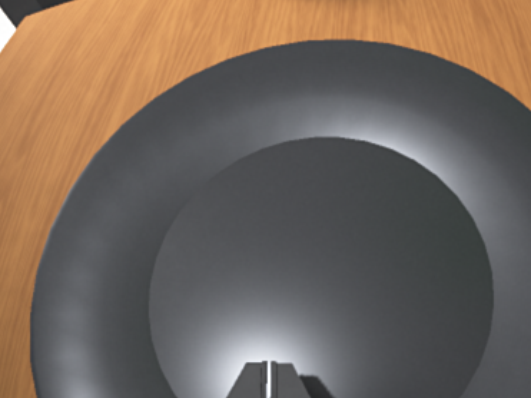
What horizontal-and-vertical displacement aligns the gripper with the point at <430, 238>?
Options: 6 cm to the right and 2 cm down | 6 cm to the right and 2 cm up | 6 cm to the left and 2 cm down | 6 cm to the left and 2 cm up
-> 6 cm to the right and 2 cm up
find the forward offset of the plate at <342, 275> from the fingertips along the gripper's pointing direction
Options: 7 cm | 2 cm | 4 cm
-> 4 cm
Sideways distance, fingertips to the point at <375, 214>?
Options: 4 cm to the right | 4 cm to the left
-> 4 cm to the right
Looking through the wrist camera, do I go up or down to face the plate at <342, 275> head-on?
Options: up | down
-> up
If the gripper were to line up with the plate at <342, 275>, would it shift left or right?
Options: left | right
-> right
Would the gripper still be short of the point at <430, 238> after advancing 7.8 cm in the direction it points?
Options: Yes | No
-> No
